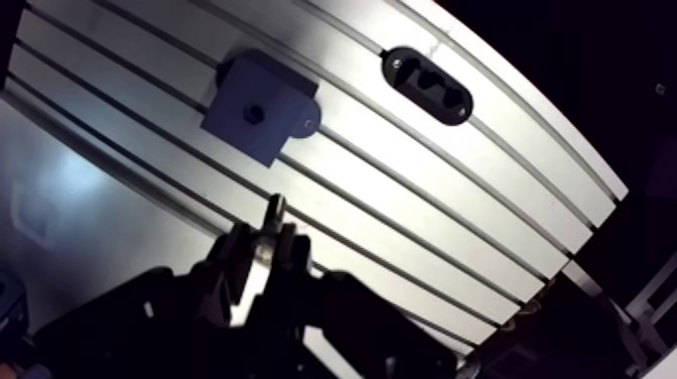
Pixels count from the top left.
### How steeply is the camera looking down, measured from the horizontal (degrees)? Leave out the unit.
66

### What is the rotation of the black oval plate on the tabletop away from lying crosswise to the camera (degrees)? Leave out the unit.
35

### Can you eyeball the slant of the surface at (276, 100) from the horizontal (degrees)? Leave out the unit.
0

